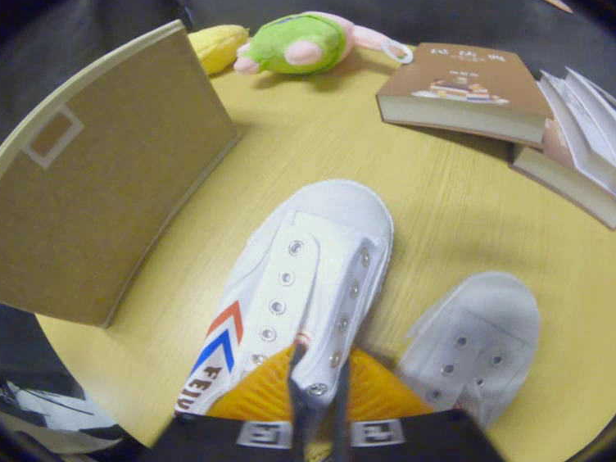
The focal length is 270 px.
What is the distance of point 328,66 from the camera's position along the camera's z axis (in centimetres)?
29.9

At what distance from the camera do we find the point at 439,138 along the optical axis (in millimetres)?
238

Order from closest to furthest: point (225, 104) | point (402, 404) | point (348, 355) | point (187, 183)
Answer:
point (402, 404) < point (348, 355) < point (187, 183) < point (225, 104)

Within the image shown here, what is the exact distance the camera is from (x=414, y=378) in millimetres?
109

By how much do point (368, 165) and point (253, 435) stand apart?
0.773 feet

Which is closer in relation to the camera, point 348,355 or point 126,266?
point 348,355

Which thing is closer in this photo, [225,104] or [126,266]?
[126,266]

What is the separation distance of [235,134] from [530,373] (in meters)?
0.379

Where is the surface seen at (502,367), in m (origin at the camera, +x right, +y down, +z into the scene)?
(0.106, 0.084, 0.099)

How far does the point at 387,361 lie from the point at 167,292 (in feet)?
0.622

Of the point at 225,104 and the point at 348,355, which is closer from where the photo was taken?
the point at 348,355

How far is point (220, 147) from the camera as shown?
25.9 centimetres

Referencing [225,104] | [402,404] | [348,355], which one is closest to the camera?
[402,404]

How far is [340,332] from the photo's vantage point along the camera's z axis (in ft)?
0.408

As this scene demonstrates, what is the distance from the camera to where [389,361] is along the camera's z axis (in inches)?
6.16

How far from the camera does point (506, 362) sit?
100 millimetres

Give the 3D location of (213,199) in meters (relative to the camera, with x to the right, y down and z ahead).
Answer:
(-0.090, -0.035, 0.243)

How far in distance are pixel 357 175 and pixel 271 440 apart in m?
0.222

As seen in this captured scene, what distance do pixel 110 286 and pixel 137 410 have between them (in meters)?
0.146

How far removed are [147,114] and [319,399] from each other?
0.242 m

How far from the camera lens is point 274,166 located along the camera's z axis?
24.9 cm

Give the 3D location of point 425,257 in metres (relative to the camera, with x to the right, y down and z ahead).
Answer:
(0.087, 0.022, 0.186)

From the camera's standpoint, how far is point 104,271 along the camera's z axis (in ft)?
0.606
